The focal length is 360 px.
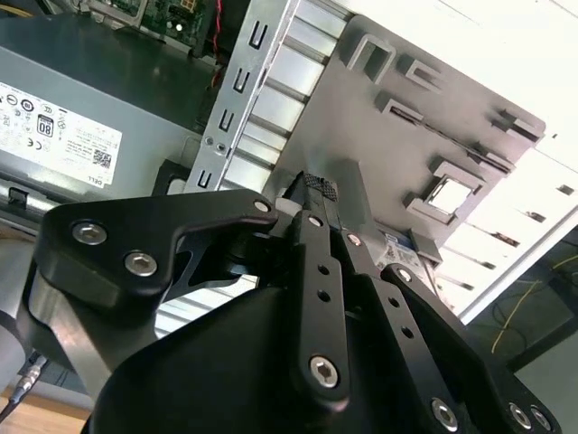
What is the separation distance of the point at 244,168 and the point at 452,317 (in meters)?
0.306

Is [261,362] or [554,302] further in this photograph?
[554,302]

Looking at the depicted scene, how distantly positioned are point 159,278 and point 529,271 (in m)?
1.689

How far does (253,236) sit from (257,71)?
0.095 m

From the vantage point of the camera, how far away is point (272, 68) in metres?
0.331

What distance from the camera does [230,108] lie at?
18.1cm

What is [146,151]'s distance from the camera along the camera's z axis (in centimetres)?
21.0

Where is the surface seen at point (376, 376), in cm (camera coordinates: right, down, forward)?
(2.0, 3.6, 8.0)

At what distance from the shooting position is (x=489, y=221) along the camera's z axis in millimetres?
411

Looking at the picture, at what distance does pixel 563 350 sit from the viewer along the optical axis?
1622mm

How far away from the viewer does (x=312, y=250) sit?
105 mm

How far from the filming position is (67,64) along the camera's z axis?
19.9cm

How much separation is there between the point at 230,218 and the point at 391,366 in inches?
2.23

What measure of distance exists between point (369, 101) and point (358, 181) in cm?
7.7

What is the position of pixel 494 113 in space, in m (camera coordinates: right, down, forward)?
(0.197, -0.096, 0.337)

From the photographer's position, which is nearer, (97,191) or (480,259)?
(97,191)

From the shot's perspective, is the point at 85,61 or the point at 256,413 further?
the point at 85,61

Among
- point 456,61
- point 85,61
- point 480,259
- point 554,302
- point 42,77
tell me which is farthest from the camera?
point 554,302

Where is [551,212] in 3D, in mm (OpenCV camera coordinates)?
(298, -3, 400)

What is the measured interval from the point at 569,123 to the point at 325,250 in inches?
14.64

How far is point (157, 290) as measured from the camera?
0.071m

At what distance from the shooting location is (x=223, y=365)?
0.067m

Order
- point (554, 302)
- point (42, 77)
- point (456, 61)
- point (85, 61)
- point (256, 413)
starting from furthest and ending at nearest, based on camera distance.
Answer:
1. point (554, 302)
2. point (456, 61)
3. point (85, 61)
4. point (42, 77)
5. point (256, 413)
